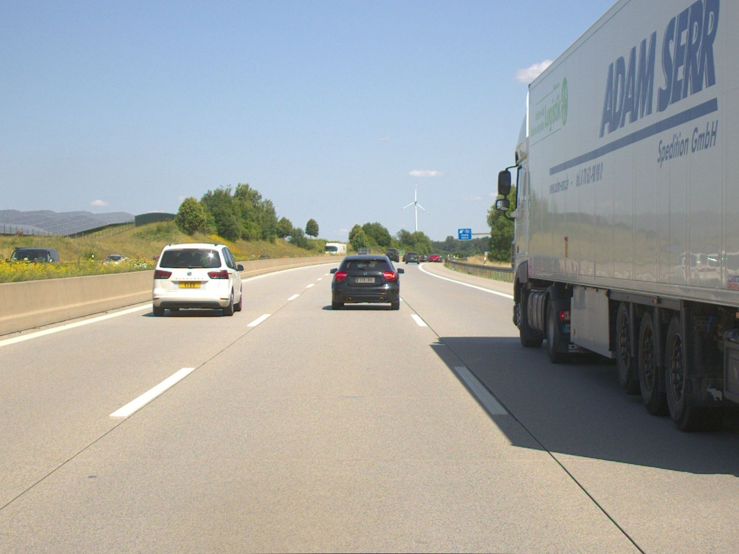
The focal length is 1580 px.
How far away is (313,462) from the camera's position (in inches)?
445

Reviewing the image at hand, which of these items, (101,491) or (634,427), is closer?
(101,491)

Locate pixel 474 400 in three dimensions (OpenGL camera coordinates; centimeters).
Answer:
(106, -124, -1601)

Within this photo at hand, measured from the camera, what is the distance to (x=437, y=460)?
37.8ft

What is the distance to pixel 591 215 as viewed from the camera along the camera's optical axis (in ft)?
59.9

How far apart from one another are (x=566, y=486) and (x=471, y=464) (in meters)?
1.09

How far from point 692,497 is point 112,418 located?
613cm

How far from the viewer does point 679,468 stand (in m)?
11.1

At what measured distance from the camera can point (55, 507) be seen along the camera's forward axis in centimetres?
929

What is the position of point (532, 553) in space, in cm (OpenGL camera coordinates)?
(83, -140, -804)

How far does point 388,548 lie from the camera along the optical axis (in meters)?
8.06

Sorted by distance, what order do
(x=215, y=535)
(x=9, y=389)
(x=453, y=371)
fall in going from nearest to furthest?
(x=215, y=535)
(x=9, y=389)
(x=453, y=371)

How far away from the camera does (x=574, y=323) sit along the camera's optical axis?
2060cm

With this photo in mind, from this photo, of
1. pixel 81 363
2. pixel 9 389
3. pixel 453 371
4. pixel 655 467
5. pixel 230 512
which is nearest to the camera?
pixel 230 512

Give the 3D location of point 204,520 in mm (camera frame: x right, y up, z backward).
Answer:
(-922, -1354, -8843)

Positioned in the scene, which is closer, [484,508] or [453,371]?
[484,508]

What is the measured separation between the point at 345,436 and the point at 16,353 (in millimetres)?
10893

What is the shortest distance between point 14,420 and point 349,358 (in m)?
8.56

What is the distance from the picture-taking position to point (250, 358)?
21979 millimetres

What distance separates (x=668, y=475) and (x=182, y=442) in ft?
12.7

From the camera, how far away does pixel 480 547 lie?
812cm

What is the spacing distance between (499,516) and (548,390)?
824 centimetres

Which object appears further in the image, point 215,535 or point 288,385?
point 288,385
